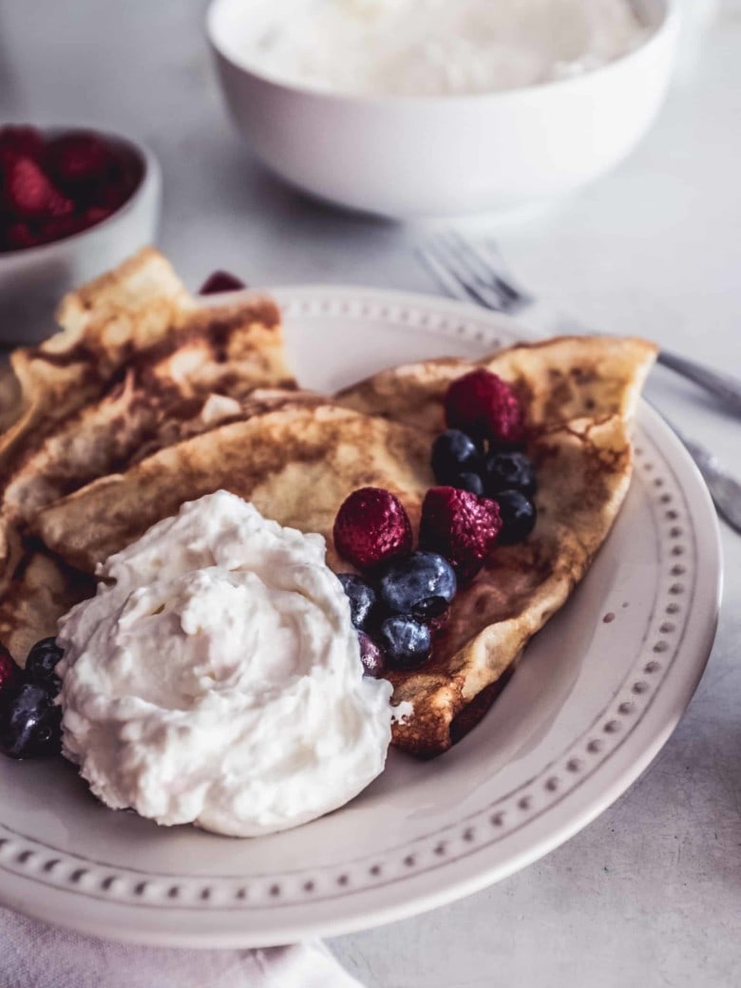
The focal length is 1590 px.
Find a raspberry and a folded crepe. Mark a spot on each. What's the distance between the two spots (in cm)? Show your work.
Raspberry: at (460, 527), depth ≈ 34.5 cm
Folded crepe: at (396, 462), depth ≈ 37.8 cm
Gap in the image plane ≈ 2.0 cm
Depth gap = 37.8 - 34.5 = 3.3 cm
Distance = sqrt(gap in the image plane^2 + depth gap^2) = sqrt(2.0^2 + 3.3^2) = 3.9 cm
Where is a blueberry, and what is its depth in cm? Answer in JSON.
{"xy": [417, 585], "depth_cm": 33.4}
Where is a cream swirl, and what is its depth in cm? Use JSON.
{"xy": [220, 677], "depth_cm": 31.1}
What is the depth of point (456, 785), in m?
0.304
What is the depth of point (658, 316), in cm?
46.3
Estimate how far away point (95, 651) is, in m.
0.318
